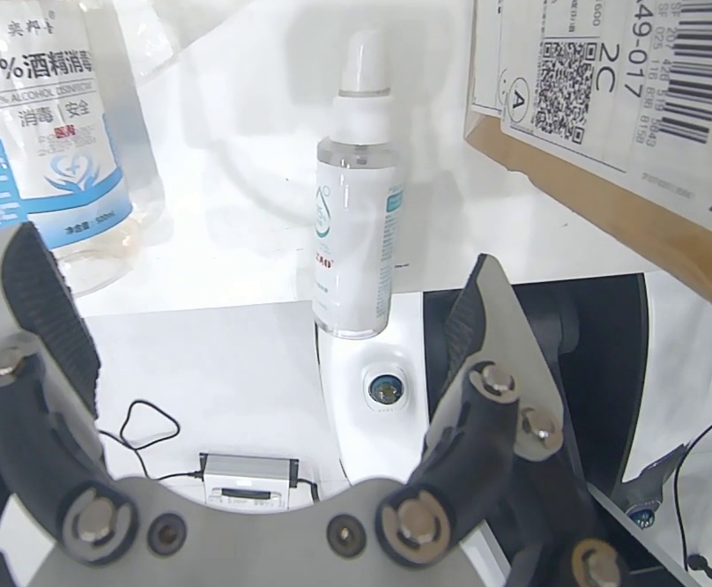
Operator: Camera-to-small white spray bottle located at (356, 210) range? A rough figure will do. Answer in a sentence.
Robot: The small white spray bottle located at (356, 210) appears at a camera distance of 0.18 m.
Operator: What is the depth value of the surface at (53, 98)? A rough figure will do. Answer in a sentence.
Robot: The camera is separated from the surface at (53, 98) by 0.13 m.
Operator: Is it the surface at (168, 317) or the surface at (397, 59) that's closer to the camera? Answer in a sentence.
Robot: For the surface at (168, 317) versus the surface at (397, 59), closer to the camera is the surface at (397, 59).
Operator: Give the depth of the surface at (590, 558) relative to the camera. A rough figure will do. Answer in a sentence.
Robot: Seen from the camera, the surface at (590, 558) lies at a depth of 0.07 m.
